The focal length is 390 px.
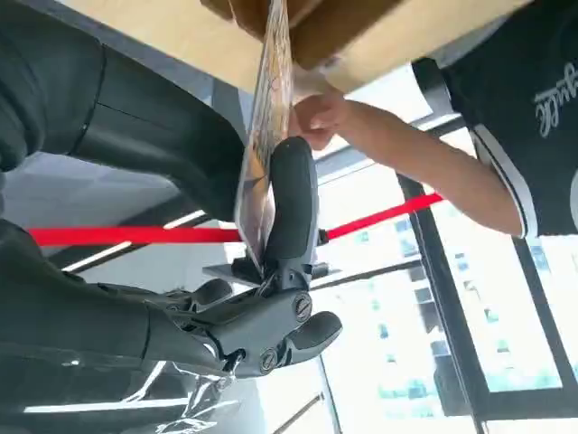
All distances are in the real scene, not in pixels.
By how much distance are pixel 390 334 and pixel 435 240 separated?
98.1 centimetres

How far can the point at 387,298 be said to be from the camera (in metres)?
3.677

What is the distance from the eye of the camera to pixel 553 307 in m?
2.971

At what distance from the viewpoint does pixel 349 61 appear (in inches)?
22.45

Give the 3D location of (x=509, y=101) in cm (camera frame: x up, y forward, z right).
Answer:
(23.1, 79.6, 44.2)

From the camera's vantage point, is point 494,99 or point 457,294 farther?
point 457,294

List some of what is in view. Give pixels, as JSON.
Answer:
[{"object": "thin printed card", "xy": [260, 146]}]

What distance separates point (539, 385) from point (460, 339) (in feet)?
1.998

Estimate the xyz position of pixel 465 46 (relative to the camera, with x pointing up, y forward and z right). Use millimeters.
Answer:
(363, 843, 375)

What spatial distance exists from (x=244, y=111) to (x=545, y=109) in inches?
36.56

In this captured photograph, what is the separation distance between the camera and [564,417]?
2.869m

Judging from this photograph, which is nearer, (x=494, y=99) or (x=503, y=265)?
(x=494, y=99)

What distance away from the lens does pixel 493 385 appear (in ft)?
10.131

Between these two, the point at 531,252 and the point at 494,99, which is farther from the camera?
the point at 531,252

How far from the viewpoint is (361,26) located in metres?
0.231

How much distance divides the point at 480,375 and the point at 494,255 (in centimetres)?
95.9

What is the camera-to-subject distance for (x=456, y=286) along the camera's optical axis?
3.270 meters

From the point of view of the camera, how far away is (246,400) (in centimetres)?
298.1
